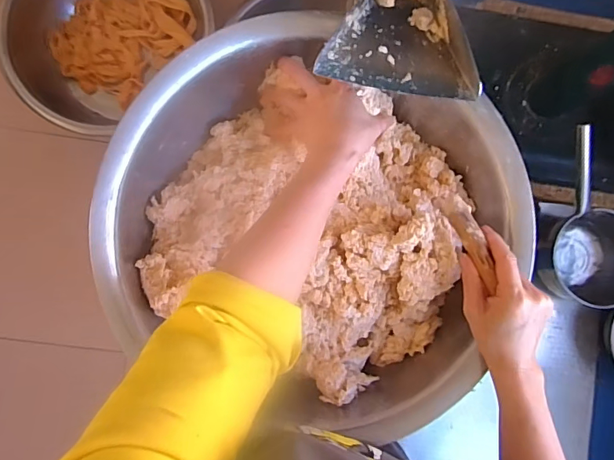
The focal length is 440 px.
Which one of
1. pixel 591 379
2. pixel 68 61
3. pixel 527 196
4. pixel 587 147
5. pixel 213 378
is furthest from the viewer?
pixel 68 61

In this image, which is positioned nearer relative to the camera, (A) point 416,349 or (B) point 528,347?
(B) point 528,347

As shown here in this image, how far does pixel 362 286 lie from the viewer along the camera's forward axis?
1.596 feet

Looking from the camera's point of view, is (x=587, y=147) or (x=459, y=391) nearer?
(x=459, y=391)

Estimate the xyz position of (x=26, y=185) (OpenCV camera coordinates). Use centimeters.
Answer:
(-109.0, -17.2, 174.3)

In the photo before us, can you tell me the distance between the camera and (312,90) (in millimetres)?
473

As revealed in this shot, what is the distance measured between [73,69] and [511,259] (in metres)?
1.293

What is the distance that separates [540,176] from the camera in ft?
2.701

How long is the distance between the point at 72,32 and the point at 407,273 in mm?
1286

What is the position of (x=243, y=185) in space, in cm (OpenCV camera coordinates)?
(-7.5, -5.2, 52.5)

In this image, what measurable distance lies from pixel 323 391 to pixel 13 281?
5.543 ft

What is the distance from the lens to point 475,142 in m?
0.501

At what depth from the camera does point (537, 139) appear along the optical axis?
2.602 ft

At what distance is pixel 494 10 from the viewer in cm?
81.5

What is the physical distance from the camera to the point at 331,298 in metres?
0.493

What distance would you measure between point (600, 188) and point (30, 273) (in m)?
1.901

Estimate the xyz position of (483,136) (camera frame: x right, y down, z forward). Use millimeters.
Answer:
(193, -103, 486)

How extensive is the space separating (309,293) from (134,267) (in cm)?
19.1

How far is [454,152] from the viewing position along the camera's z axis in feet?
1.770

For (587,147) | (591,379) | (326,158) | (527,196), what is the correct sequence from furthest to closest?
(591,379), (587,147), (527,196), (326,158)

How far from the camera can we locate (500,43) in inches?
31.08

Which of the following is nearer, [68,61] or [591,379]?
[591,379]

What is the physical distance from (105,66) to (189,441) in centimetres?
136.9
